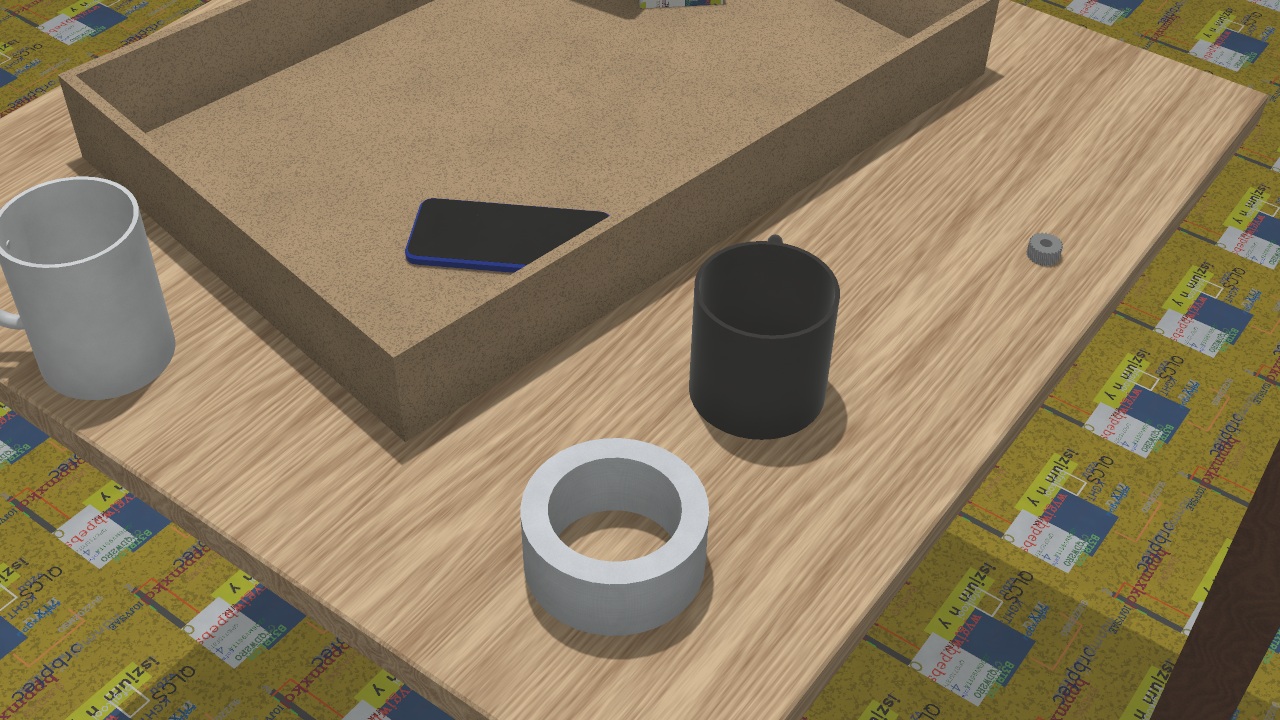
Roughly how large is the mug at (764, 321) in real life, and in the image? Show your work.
Physical size ≈ 12.8 cm
Edge pixels: (758, 439), (770, 236)
Apparent size = √((770 − 758)² + (439 − 236)²) = 203 px
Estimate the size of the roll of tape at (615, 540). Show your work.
Physical size ≈ 11.6 cm
Edge pixels: (615, 438), (615, 635)
Apparent size = 635 − 438 = 197 px
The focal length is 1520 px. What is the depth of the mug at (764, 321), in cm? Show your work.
Depth = focal length × physical size / apparent size = 1520 × 12.8 / 203 = 95.8 cm
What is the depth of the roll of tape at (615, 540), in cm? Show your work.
Depth = focal length × physical size / apparent size = 1520 × 11.6 / 197 = 89.5 cm
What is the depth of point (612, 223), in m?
0.997
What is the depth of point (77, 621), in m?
1.891
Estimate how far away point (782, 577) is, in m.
0.888
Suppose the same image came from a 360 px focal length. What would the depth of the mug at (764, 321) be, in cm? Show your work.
Depth = focal length × physical size / apparent size = 360 × 12.8 / 203 = 22.7 cm
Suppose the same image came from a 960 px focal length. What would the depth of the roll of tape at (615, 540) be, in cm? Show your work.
Depth = focal length × physical size / apparent size = 960 × 11.6 / 197 = 56.5 cm
